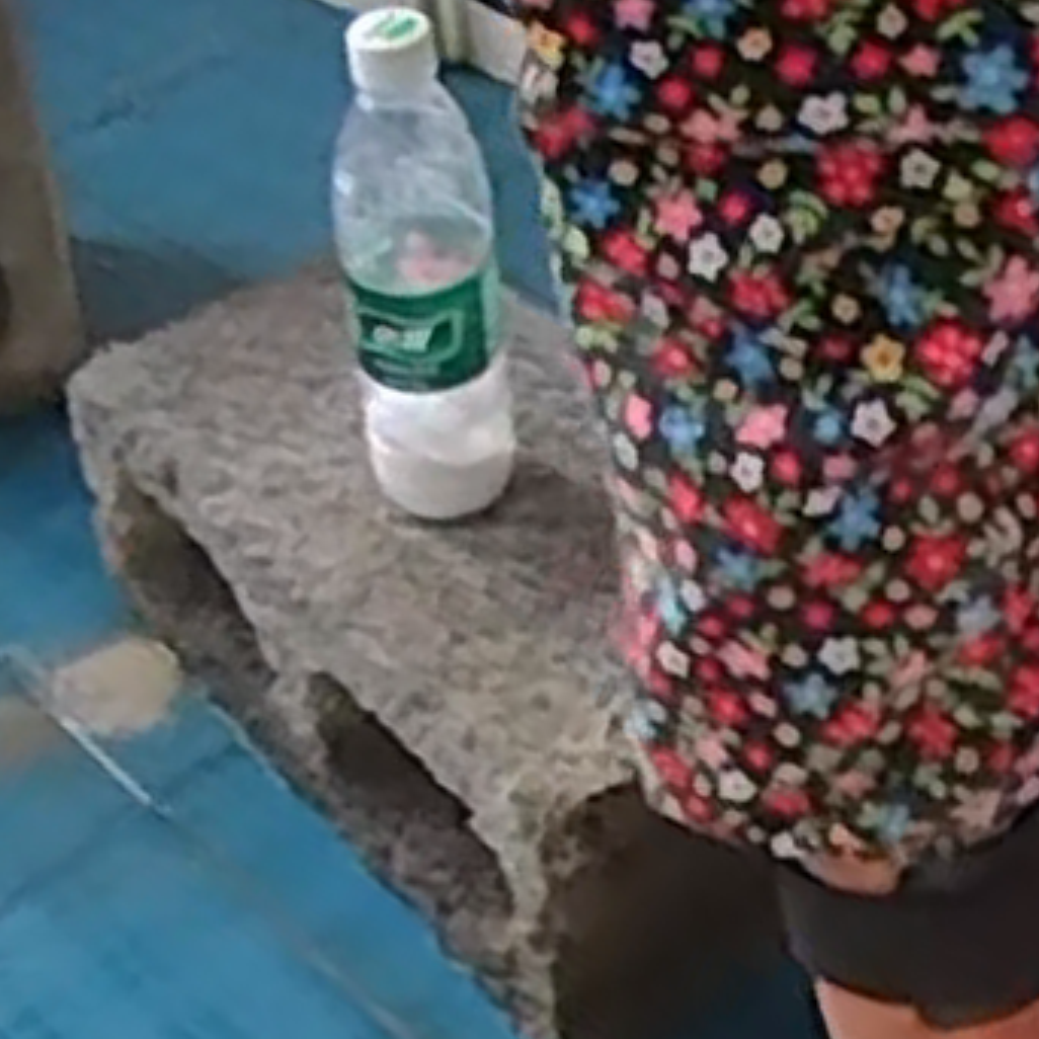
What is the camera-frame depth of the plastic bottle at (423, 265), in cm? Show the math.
Edge pixels: (390, 6), (445, 524)
Physical size across the view ~ 21.1 cm
Size in the image = sqrt((445 - 390)**2 + (524 - 6)**2) = 521 px
Focal length ~ 2130 px
Depth = focal length * physical size / size in the image = 2130 * 21.1 / 521 = 86.3 cm
